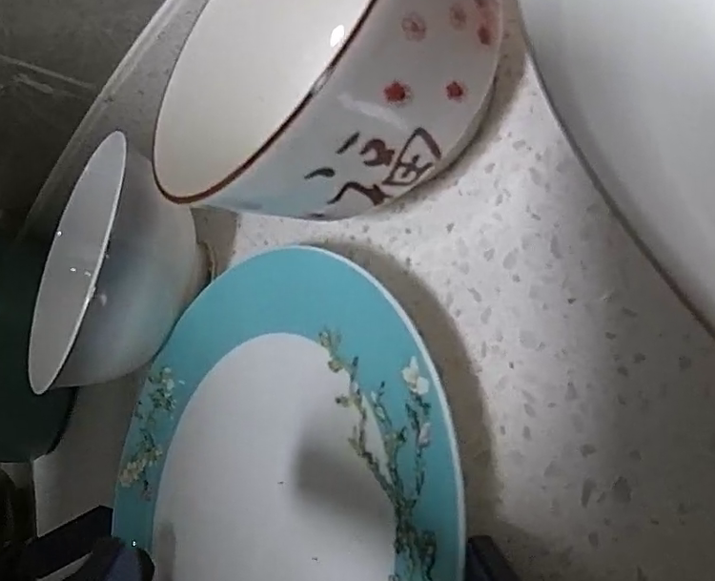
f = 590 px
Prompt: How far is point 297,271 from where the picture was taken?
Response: Approx. 7.1 inches.

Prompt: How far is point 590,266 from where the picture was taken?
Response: Approx. 4.8 inches.

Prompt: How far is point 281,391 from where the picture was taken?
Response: Approx. 7.3 inches.

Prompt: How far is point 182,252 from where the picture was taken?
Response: Approx. 9.1 inches.

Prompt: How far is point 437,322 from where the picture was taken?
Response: Approx. 6.0 inches.

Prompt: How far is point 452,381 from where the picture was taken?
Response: Approx. 5.6 inches.

